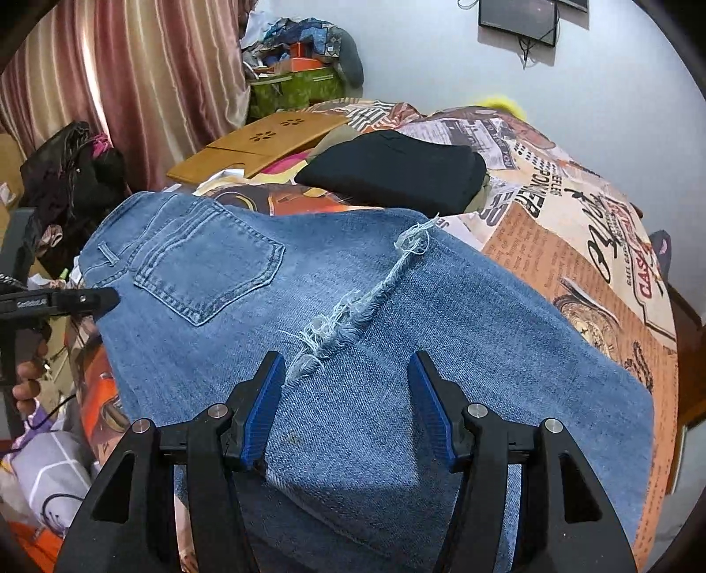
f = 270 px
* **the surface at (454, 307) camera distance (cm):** 13.4
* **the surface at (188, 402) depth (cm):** 11.7
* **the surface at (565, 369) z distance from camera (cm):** 10.6
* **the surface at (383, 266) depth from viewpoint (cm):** 17.1
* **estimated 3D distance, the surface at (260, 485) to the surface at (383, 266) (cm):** 14.0
